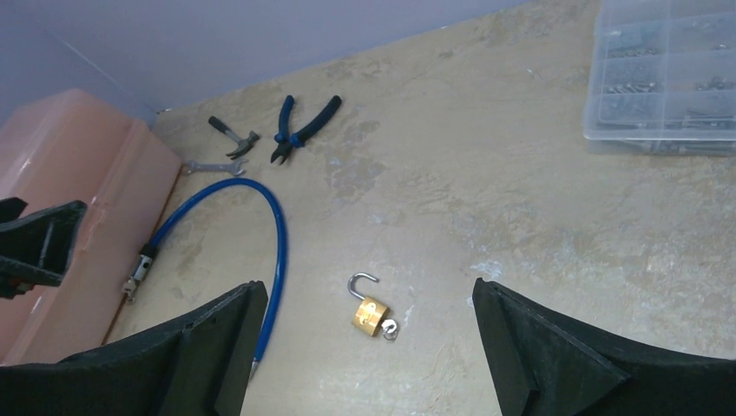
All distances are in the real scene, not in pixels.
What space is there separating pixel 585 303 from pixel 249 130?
23.90 inches

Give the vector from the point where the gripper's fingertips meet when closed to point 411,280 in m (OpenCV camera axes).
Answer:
(0.044, 0.051, 0.283)

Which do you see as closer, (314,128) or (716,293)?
(716,293)

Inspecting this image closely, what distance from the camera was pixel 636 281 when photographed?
0.340m

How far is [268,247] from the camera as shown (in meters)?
0.546

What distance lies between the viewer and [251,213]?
59.5 centimetres

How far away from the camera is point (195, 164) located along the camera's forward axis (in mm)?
718

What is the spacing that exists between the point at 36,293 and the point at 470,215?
1.940 feet

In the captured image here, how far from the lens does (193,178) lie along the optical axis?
707 millimetres

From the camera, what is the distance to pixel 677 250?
33.7cm

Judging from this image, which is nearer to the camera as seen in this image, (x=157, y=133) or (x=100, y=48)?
(x=100, y=48)

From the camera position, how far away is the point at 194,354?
0.086m

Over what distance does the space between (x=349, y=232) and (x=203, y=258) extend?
0.854ft

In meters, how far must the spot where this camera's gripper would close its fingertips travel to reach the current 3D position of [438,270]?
0.287

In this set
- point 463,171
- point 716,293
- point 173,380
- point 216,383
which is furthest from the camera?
point 463,171

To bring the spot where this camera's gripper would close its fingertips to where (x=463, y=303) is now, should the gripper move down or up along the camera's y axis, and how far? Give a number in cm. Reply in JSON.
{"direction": "down", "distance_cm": 6.9}

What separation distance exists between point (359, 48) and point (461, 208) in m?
0.394

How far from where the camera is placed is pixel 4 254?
0.308 metres

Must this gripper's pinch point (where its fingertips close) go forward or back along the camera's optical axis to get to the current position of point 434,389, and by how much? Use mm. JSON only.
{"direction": "forward", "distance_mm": 220}

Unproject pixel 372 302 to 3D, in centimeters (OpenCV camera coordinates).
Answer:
(-0.3, 10.1, 42.4)

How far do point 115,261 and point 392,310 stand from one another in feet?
1.557

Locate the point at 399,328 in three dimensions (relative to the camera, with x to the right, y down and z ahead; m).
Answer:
(0.027, 0.126, 0.411)

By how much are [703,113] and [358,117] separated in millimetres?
418

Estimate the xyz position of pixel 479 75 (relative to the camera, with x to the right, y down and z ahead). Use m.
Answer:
(0.148, -0.195, 0.532)

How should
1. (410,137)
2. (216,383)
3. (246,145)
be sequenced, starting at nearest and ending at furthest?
(216,383)
(410,137)
(246,145)

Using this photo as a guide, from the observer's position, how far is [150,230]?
2.174 ft
